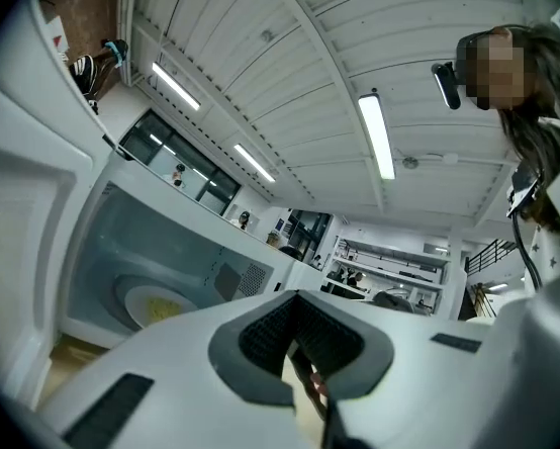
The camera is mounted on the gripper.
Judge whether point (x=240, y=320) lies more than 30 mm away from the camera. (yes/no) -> yes
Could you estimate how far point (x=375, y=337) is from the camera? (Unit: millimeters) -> 49 mm
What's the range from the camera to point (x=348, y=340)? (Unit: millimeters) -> 58 mm
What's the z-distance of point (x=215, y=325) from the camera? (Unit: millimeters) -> 63 mm
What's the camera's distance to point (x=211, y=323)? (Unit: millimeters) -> 64 mm
